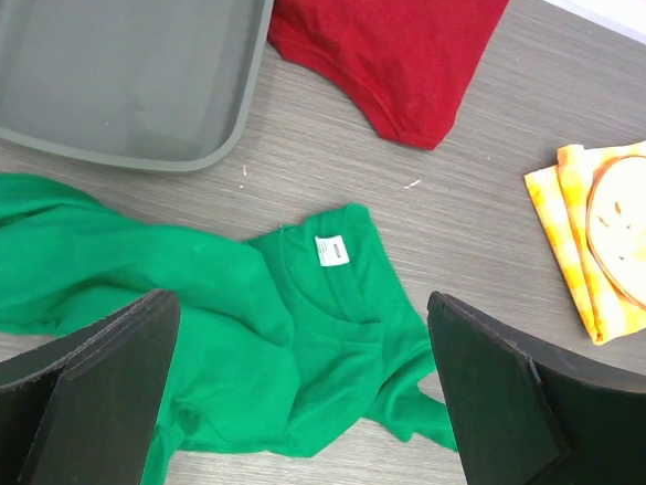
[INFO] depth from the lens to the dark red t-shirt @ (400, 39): 45.2 centimetres
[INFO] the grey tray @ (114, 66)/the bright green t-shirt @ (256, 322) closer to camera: the bright green t-shirt
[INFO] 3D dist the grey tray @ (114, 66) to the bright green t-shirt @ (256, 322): 28.8 centimetres
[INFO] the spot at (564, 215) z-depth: 51.6 centimetres
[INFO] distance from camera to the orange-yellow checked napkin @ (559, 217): 51.7 centimetres
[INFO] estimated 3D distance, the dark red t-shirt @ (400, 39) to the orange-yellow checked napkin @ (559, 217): 27.7 centimetres
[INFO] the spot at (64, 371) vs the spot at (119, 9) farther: the spot at (119, 9)
